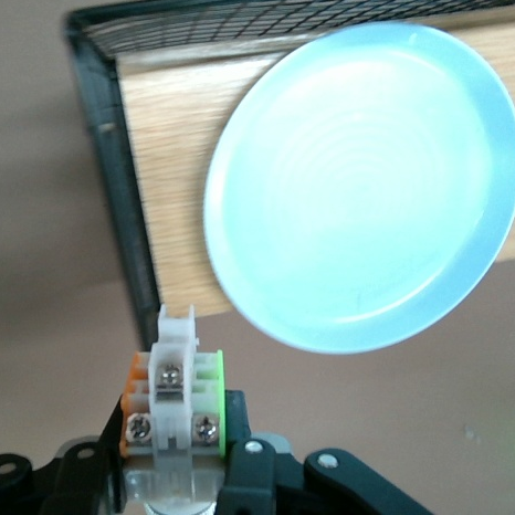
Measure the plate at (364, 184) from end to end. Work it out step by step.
True span ≈ 18.3 cm
Endpoints: (282, 340), (444, 33)
Span in the image = √((444 - 282)² + (340 - 33)²) = 347 px
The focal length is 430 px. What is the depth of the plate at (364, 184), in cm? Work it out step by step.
Depth = focal length · true span / span in the image = 430 · 18.3 / 347 = 22.7 cm
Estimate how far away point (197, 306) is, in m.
0.260
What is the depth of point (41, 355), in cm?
43.8
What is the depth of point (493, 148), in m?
0.244
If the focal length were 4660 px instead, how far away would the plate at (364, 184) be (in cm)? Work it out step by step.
Depth = focal length · true span / span in the image = 4660 · 18.3 / 347 = 245.8 cm
